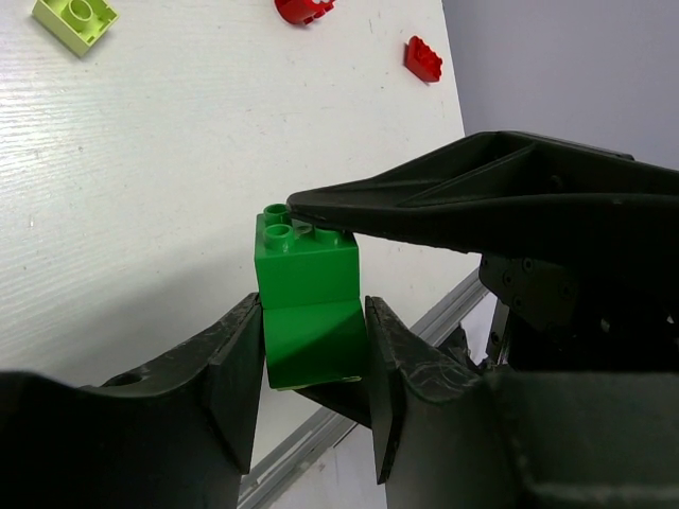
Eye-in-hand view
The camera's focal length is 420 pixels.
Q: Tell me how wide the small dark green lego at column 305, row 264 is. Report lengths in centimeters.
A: 3.1
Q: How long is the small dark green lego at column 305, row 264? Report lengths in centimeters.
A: 5.2
